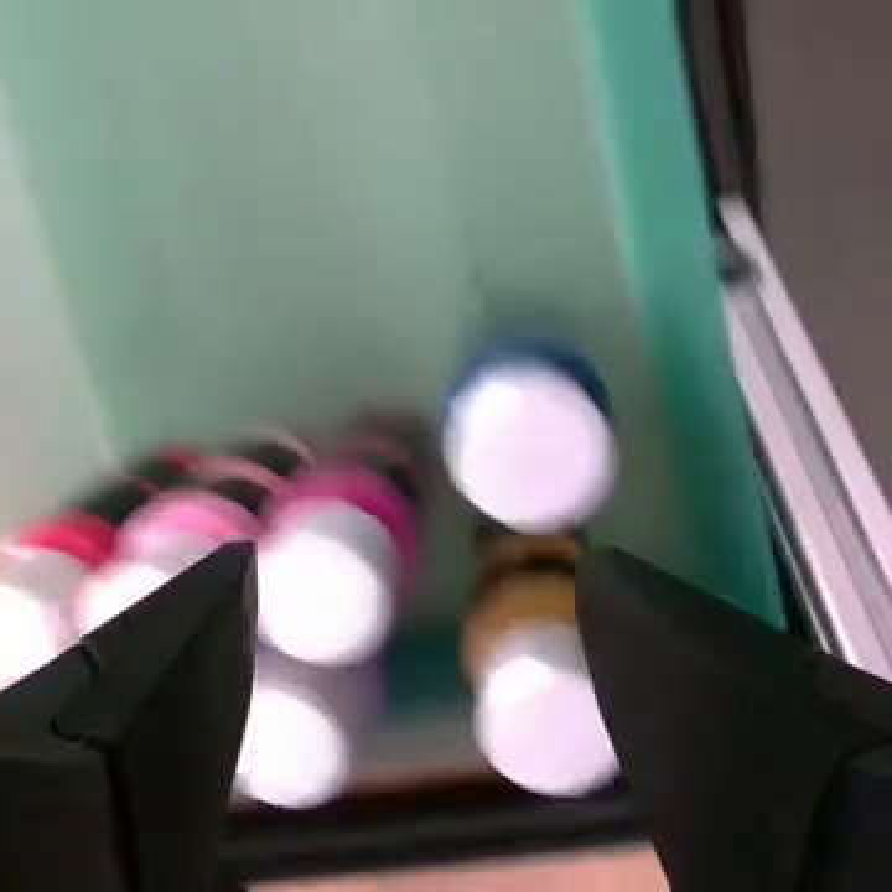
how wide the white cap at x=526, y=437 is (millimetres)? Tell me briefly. The width of the white cap at x=526, y=437 is 32 mm.
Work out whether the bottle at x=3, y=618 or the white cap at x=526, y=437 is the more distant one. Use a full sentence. Given the bottle at x=3, y=618 and the white cap at x=526, y=437, the farther one from the lens is the bottle.
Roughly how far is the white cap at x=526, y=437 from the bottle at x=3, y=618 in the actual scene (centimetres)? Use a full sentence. The white cap at x=526, y=437 and the bottle at x=3, y=618 sit about 11.6 cm from each other.
